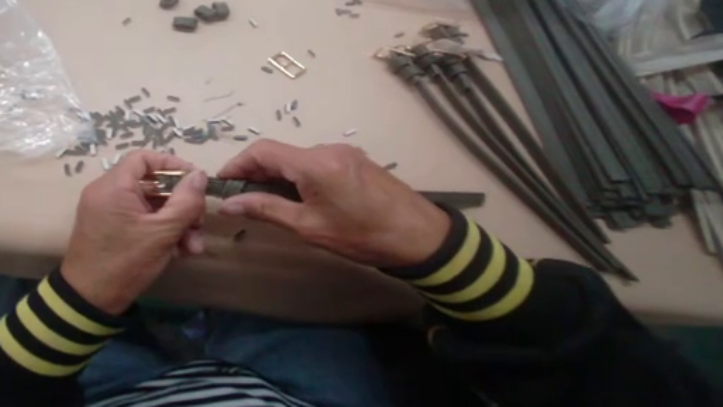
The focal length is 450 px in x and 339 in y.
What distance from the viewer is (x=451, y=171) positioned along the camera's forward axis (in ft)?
1.242

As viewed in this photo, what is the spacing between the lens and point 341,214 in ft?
0.748

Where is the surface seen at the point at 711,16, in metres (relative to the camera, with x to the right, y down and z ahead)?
(0.283, -0.211, 0.438)

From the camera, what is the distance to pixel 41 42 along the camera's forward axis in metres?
0.261

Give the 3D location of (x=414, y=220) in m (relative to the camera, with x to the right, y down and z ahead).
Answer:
(0.021, 0.008, 0.231)

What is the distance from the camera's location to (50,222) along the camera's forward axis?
10.41 inches

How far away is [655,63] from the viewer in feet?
1.442

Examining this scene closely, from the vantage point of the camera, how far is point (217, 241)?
29.3 centimetres

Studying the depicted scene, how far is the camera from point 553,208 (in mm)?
401

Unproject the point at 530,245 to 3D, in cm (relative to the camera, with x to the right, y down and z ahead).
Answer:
(10.9, 3.0, 39.7)

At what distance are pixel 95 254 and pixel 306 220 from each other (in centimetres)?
10.6

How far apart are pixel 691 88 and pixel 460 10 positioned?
0.192 m

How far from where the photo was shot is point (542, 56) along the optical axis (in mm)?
428

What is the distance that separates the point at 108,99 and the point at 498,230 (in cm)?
30.8

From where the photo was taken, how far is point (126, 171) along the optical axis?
0.223m

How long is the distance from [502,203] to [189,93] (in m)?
0.254
